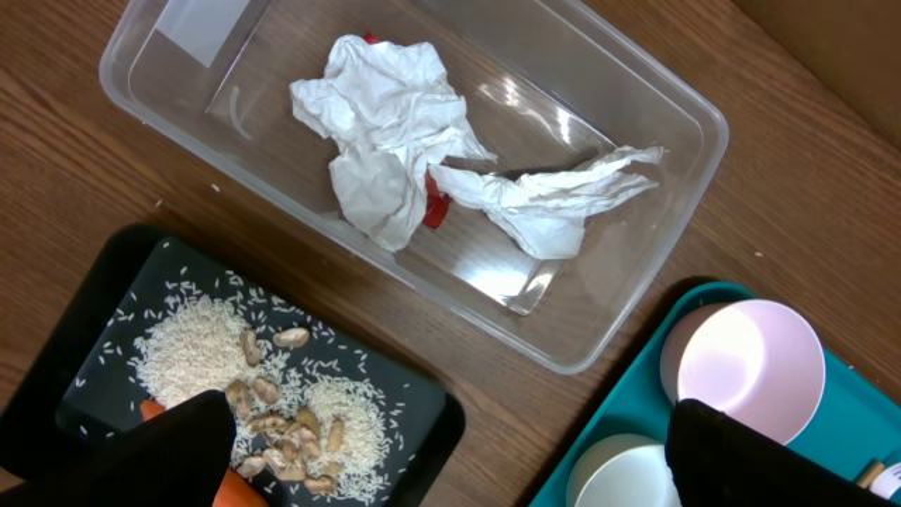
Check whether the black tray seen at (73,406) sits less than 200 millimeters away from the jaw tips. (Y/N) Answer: N
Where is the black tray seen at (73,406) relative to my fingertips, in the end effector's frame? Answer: 276 millimeters left, then 171 millimeters down, then 176 millimeters forward
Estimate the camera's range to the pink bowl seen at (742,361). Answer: 381 millimeters
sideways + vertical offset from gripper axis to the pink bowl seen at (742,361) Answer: 243 millimeters right, then 176 millimeters down
